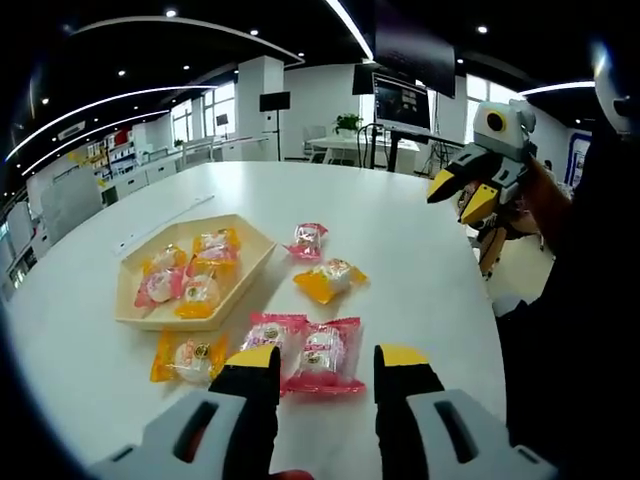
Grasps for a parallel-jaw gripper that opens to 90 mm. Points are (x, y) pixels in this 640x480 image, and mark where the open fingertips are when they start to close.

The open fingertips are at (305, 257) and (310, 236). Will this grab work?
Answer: No

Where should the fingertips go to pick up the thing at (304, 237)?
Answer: [[286, 243], [329, 248]]

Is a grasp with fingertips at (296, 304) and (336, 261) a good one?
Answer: Yes

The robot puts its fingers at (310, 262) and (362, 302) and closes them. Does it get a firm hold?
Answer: Yes

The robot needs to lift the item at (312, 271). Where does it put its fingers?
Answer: [[308, 268], [357, 293]]

